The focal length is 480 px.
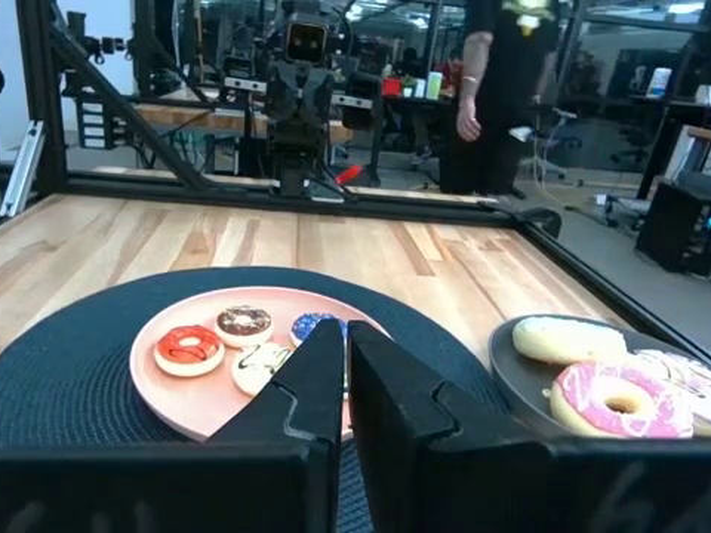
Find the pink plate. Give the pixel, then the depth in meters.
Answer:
[154,388], 0.312 meters

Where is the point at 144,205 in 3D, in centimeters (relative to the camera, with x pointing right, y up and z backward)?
(-31.8, 9.3, -70.0)

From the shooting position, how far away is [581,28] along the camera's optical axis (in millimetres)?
3935

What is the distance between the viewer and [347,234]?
2.262 feet

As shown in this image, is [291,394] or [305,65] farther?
[305,65]

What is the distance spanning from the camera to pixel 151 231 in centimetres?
61.0

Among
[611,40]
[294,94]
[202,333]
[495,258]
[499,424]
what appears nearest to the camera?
[499,424]

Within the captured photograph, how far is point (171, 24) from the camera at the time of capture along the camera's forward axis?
230.3 cm

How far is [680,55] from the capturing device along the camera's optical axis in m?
3.854

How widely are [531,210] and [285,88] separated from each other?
498mm

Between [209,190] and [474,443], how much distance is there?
2.487 feet

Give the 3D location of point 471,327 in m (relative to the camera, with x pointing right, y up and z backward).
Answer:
(0.113, -0.060, -0.488)

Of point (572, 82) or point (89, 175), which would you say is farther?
point (572, 82)

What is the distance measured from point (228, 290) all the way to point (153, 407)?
0.501 feet

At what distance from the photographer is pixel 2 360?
333mm

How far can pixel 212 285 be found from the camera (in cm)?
48.9

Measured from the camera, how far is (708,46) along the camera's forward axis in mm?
3682

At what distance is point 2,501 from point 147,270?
0.516 meters
